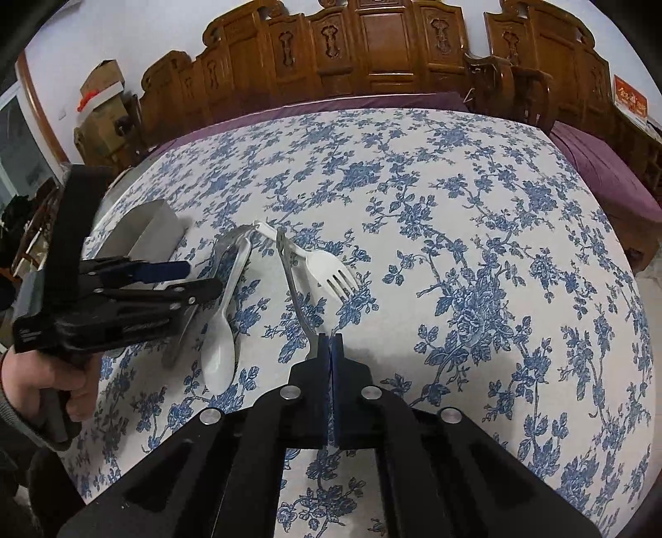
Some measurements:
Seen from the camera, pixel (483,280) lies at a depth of 17.8 cm.
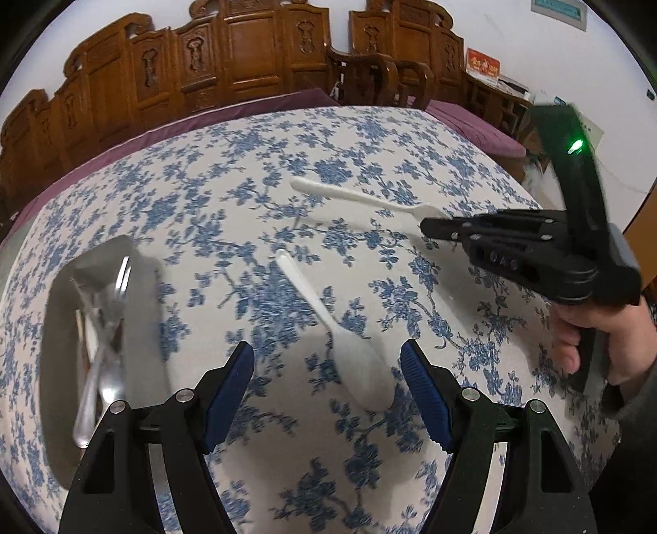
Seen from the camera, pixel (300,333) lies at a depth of 18.6 cm.
